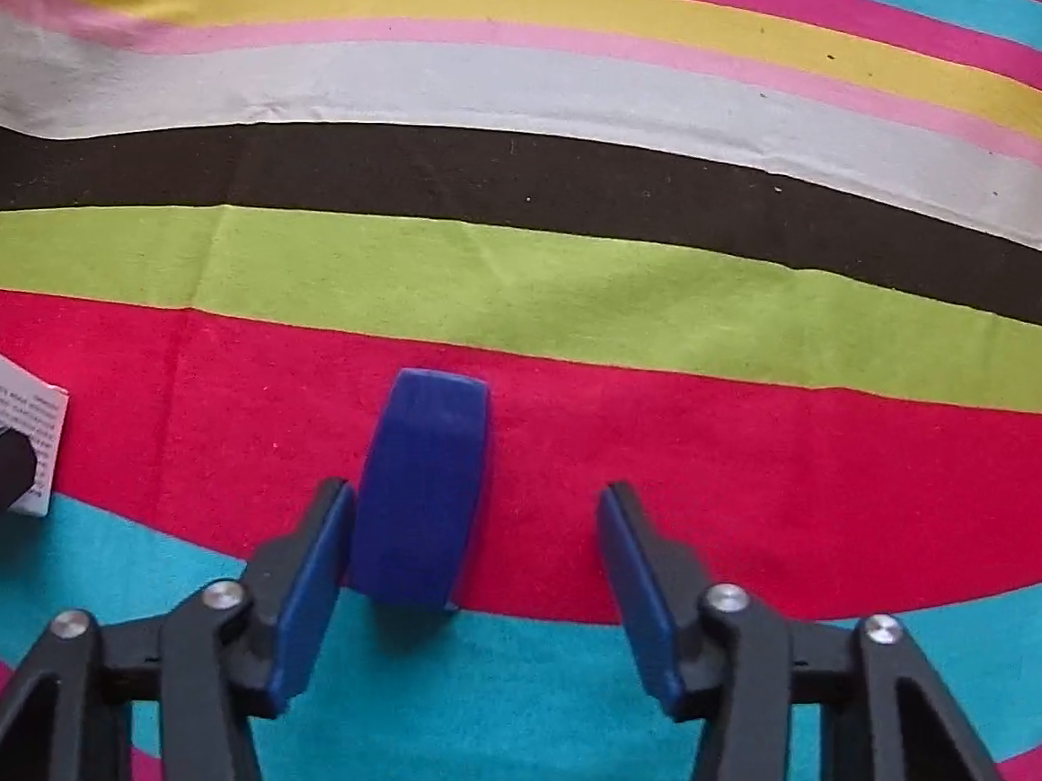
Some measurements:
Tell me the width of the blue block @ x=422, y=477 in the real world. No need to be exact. 2 cm
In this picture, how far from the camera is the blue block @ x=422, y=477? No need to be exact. 10 cm
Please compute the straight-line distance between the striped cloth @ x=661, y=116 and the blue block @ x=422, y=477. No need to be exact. 16 cm
